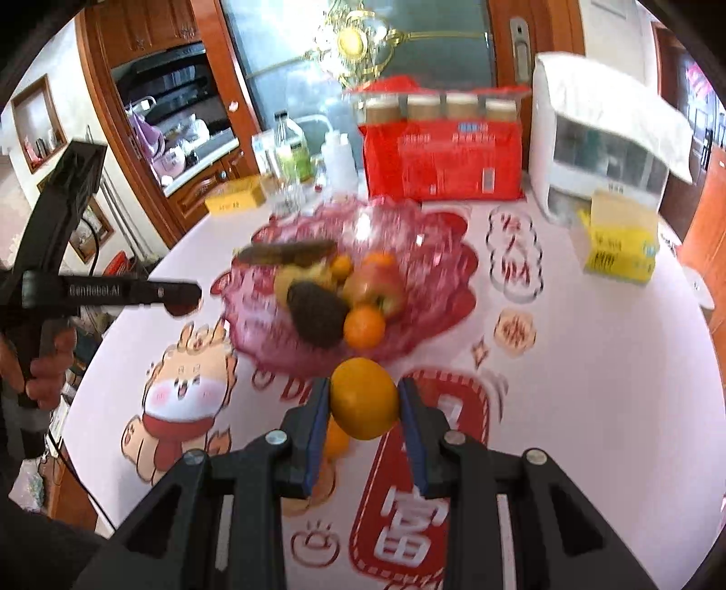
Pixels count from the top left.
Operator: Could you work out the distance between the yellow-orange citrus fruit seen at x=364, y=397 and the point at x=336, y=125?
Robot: Roughly 67.9 cm.
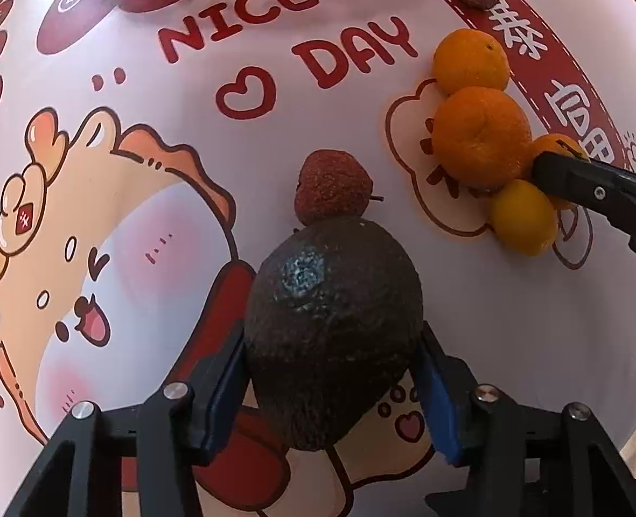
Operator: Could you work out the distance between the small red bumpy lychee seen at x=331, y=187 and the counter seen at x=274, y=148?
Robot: Roughly 4.4 cm.
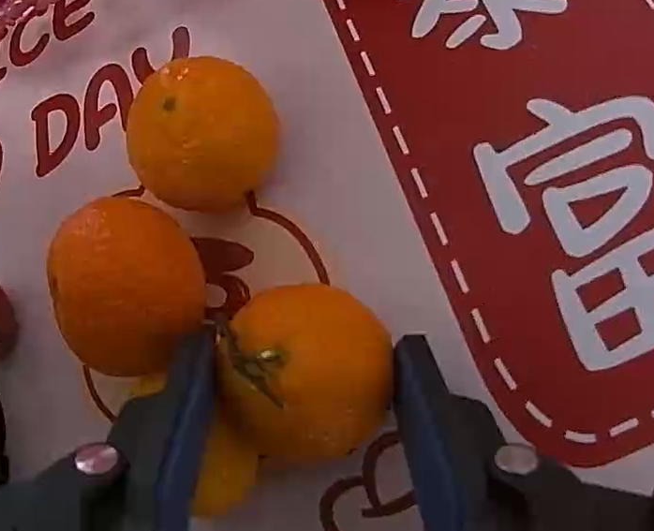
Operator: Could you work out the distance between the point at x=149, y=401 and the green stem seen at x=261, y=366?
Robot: Roughly 2.4 cm.
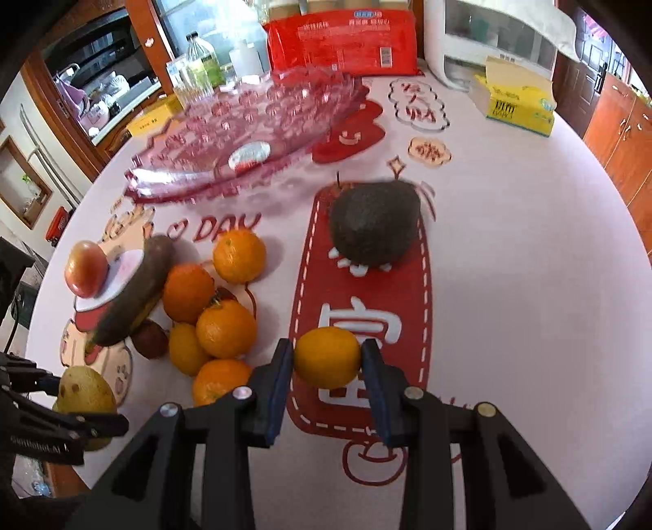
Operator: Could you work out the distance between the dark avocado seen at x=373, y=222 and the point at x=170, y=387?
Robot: Roughly 19.3 cm.
